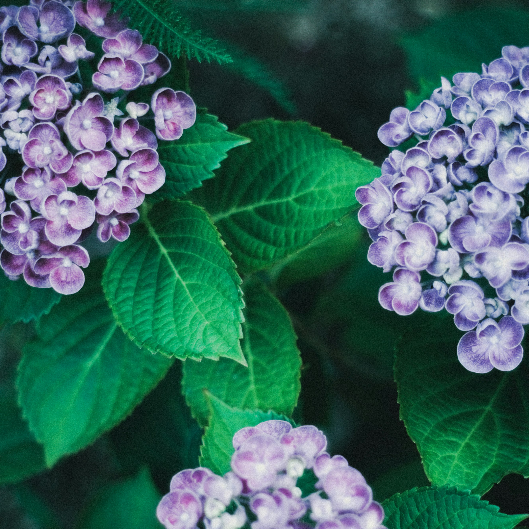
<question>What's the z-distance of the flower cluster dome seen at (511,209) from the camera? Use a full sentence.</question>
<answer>From the lens, the flower cluster dome seen at (511,209) is about 15.3 in away.</answer>
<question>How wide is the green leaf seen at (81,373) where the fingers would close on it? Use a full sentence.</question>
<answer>The breadth of the green leaf seen at (81,373) is about 2.5 in.</answer>
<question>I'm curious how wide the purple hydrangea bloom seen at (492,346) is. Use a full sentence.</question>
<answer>Width-wise, the purple hydrangea bloom seen at (492,346) comes in at 1.1 in.</answer>
